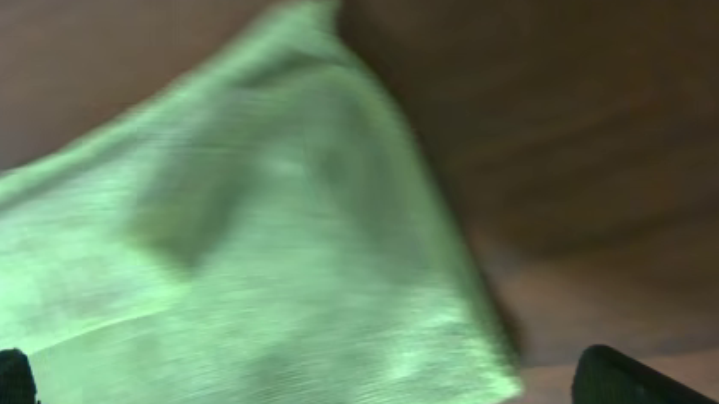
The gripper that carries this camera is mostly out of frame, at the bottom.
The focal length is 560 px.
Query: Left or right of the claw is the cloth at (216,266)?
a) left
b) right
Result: a
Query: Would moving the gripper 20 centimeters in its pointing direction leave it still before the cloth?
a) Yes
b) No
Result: b
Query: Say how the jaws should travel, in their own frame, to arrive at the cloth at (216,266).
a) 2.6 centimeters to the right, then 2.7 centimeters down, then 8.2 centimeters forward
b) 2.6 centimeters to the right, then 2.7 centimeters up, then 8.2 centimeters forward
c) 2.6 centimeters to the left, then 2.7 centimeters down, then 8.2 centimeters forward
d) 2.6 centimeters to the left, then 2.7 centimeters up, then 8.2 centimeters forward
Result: c
